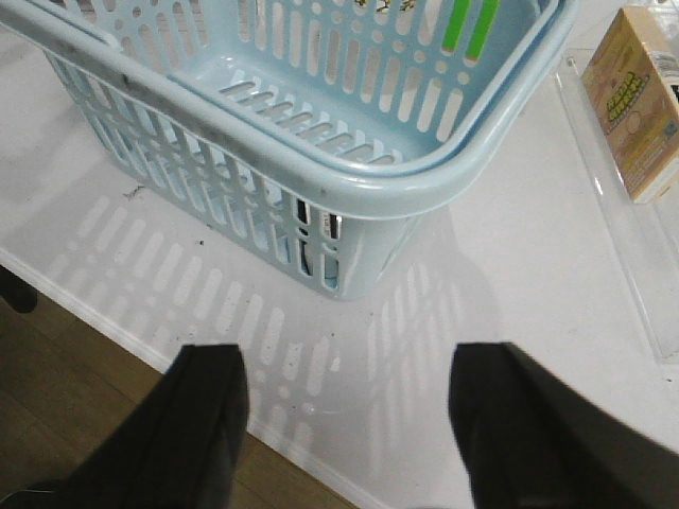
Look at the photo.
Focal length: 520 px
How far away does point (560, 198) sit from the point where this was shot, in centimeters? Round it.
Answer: approximately 45 cm
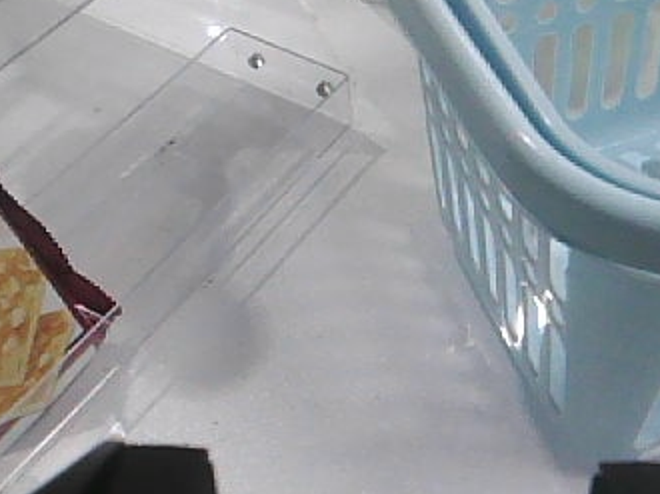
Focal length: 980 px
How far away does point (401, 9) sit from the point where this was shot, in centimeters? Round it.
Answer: approximately 30 cm
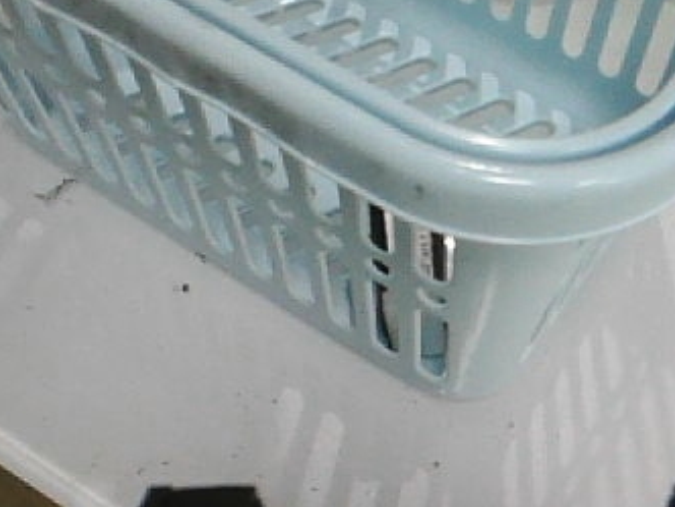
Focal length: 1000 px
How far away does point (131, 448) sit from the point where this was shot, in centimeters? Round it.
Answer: approximately 38 cm
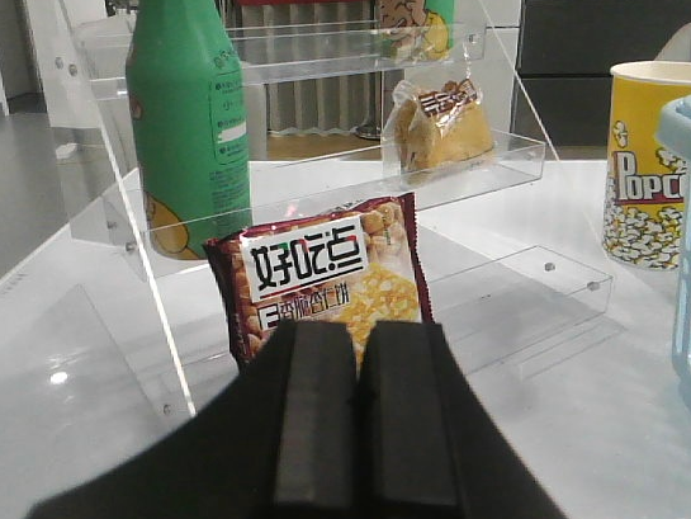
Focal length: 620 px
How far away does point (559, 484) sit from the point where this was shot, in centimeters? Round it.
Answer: approximately 35 cm
